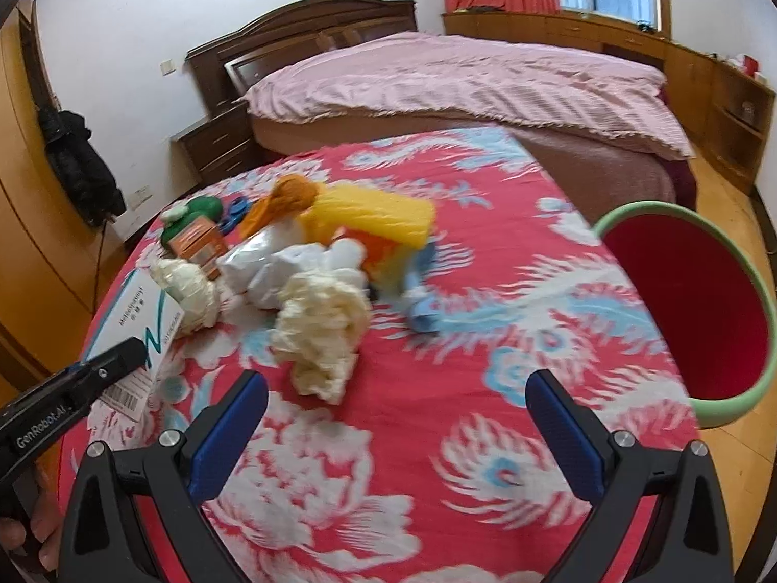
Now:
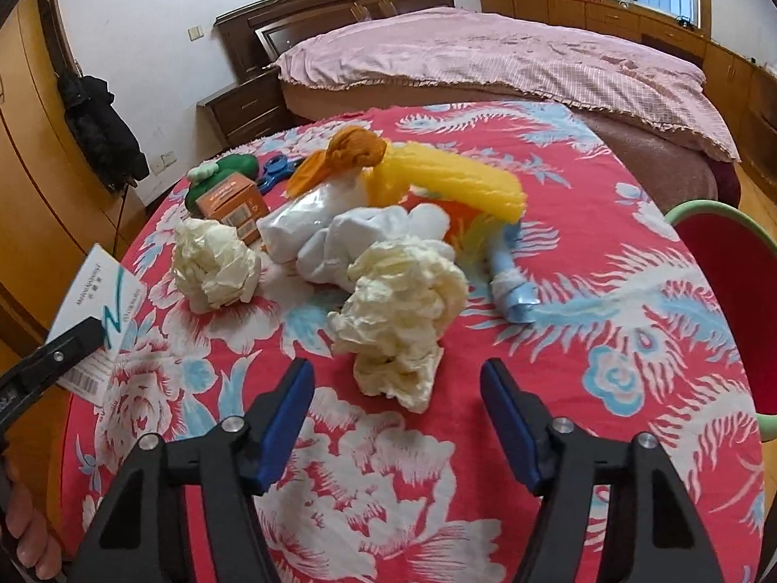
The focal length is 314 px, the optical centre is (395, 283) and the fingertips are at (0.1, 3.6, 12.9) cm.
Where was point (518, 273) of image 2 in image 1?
[423, 290]
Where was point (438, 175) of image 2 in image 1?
[352, 214]
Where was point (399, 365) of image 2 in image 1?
[317, 367]
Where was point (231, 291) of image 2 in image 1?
[196, 318]
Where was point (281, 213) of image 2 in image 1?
[234, 253]
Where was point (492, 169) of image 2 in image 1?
[414, 200]
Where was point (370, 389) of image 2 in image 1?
[302, 389]
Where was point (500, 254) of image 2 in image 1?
[409, 275]
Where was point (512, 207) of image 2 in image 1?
[415, 235]
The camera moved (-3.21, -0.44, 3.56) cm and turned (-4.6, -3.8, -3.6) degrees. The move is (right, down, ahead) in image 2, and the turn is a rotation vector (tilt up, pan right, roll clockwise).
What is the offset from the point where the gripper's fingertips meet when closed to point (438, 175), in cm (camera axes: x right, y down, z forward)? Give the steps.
In image 1: (352, 214)
Lens distortion: small
Without the rotation = (352, 214) rotated by (4.6, 3.8, 3.6) degrees = (378, 186)
Shift in x = 378 - 438 = -60 px
Pixels from centre = 378 - 395 = -17 px
Depth = (focal length × move right - pixels from centre × move ahead) / shift = (314 × (-3.21) - (-17) × 3.56) / (-60) = (-1007.94 - (-60.52)) / (-60) = -947.42 / (-60) = 15.8 cm
Right of the camera ≈ 2.3 cm
Down from the camera ≈ -5.7 cm
Offset = (right, down, depth) - fingertips = (2.3, -5.7, 15.8) - (0.1, 3.6, 12.9) = (2.2, -9.3, 2.9) cm
If I closed now, would that point be between the fingertips? no
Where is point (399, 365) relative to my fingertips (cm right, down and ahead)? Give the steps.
In image 1: (317, 367)
Lens distortion: too large to triangulate
Estimated depth ≈ 12.3 cm
Right of the camera = (x - centre x) × depth / focal length = (399 - 395) × 12.3 / 314 = 0.2 cm
Down from the camera = (y - centre y) × depth / focal length = (365 - 283) × 12.3 / 314 = 3.2 cm
Offset = (right, down, depth) - fingertips = (0.2, 3.2, 12.3) - (0.1, 3.6, 12.9) = (0.1, -0.4, -0.6) cm
If I closed now, would that point be between the fingertips? yes
